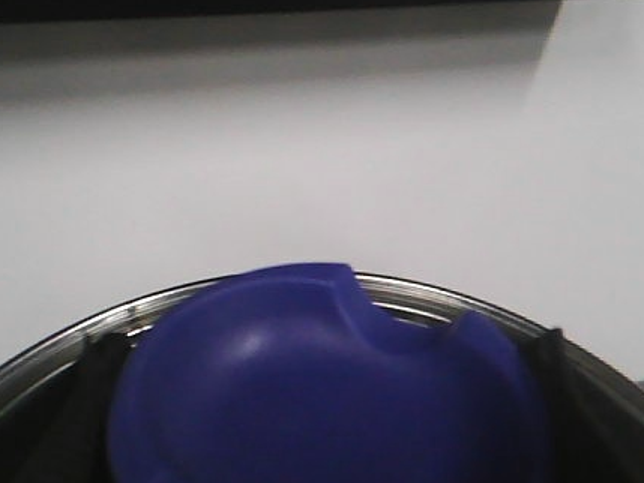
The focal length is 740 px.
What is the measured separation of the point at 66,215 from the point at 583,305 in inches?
14.29

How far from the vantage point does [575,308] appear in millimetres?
540

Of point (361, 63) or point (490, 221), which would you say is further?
point (490, 221)

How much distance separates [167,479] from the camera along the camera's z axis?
0.307 ft

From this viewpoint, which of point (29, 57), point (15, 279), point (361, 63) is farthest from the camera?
point (361, 63)

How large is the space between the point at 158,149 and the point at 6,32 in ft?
0.294

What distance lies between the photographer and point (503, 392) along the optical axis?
10.4 cm

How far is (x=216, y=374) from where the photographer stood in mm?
111

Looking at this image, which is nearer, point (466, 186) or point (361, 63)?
point (361, 63)

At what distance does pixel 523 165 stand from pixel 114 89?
0.261 metres

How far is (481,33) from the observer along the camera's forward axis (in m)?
0.431

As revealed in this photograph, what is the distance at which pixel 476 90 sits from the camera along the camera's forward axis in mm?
445

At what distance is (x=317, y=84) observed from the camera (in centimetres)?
40.4

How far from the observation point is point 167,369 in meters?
0.107

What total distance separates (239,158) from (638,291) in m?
0.332

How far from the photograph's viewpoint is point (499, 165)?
0.471 m

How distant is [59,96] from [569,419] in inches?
12.52

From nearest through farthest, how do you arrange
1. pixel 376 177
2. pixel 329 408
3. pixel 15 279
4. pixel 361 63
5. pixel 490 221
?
pixel 329 408 → pixel 15 279 → pixel 361 63 → pixel 376 177 → pixel 490 221

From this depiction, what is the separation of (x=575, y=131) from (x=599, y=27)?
67 mm

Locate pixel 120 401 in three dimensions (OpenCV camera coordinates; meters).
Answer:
(-0.026, 0.021, 0.100)

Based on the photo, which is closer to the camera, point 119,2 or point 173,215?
point 119,2

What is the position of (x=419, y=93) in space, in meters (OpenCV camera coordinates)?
(0.058, -0.087, 0.430)

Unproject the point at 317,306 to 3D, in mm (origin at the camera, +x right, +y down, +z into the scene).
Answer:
(-1, 10, 117)
